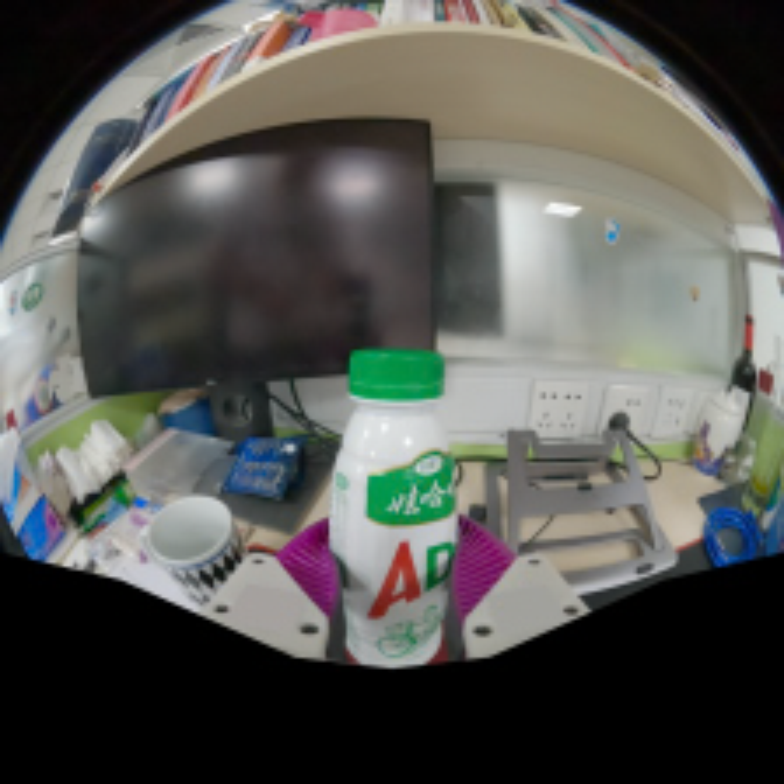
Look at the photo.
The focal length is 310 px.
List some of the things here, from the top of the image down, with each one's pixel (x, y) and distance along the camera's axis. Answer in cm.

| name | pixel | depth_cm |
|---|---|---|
| black monitor | [285, 250] | 30.2 |
| white power socket | [635, 400] | 35.0 |
| white power socket | [558, 407] | 38.6 |
| blue snack packet | [271, 467] | 36.1 |
| gray laptop stand | [572, 474] | 32.7 |
| white patterned mug | [194, 540] | 19.3 |

